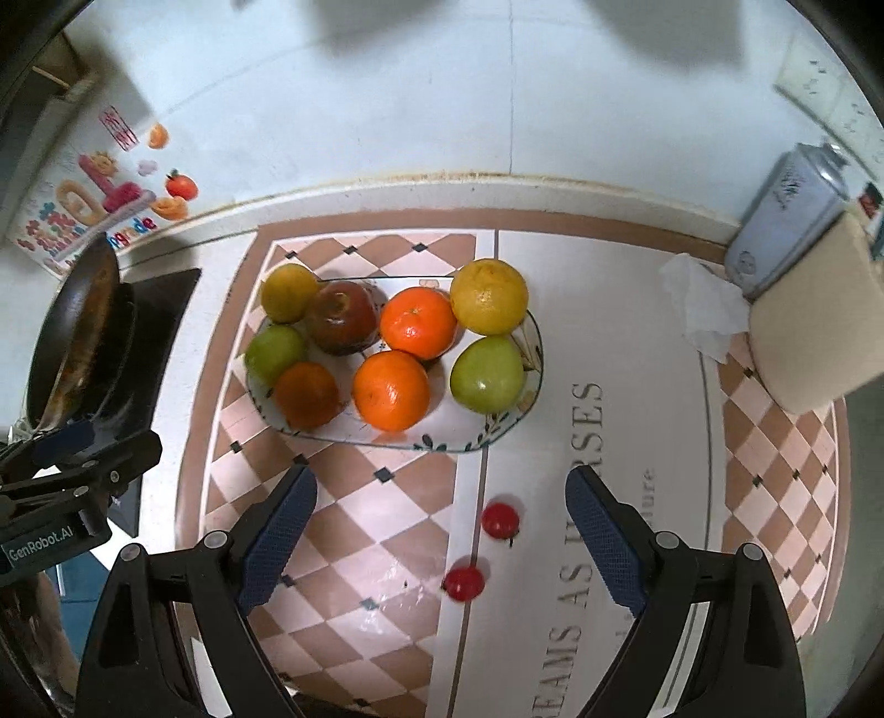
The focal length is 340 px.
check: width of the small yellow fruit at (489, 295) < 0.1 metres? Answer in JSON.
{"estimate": true}
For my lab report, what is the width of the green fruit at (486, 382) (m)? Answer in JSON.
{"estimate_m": 0.055}
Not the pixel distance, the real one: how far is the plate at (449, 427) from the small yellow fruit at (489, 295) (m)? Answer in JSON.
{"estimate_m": 0.109}
